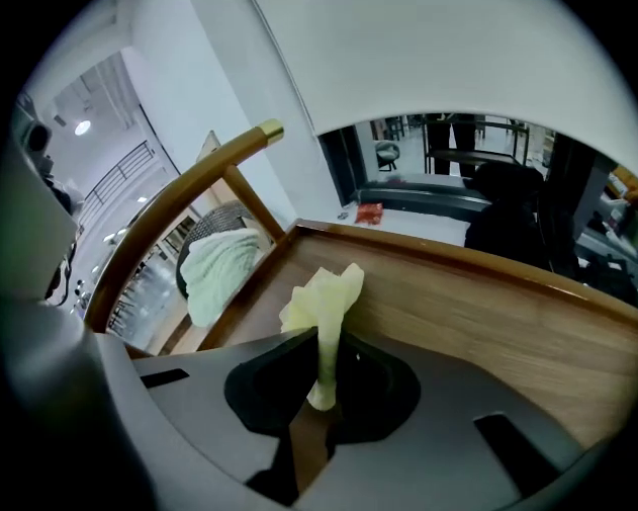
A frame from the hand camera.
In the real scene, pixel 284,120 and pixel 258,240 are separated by 489 mm, point to point.
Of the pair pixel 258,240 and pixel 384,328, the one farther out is pixel 258,240.
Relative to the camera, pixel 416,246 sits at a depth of 109 mm.
